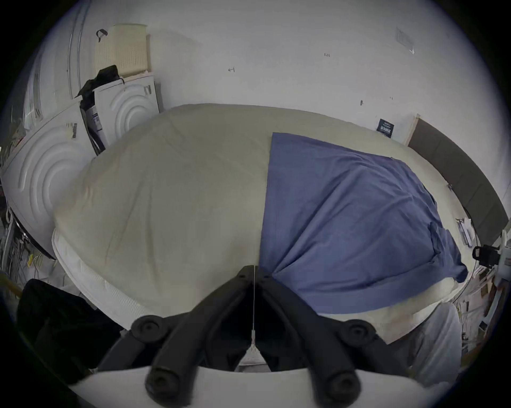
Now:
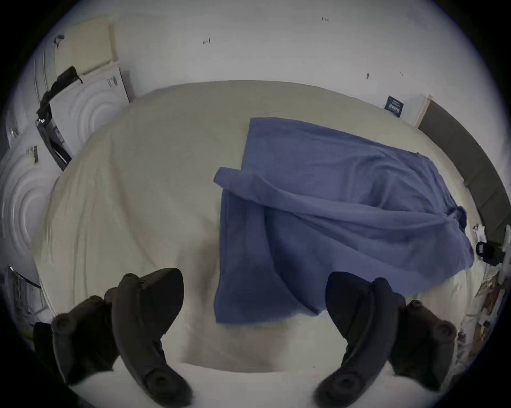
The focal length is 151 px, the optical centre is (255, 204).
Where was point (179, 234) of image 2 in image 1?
[239, 179]
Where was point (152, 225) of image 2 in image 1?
[220, 176]
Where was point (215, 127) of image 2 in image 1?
[250, 135]
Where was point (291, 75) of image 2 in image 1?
[298, 103]
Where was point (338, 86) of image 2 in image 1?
[336, 112]
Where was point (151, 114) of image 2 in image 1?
[193, 122]
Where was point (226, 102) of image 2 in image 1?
[252, 121]
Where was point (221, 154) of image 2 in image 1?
[257, 149]
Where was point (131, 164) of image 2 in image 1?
[191, 148]
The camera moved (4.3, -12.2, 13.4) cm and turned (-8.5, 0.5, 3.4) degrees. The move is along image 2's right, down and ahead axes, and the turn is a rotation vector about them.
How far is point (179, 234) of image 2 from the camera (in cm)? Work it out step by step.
Same point in image 1: (239, 179)
Lens distortion: too large to triangulate
Depth by eye: about 14.8 cm
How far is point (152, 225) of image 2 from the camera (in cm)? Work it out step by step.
Same point in image 1: (220, 176)
Lens distortion: too large to triangulate
Depth by eye: about 15.2 cm
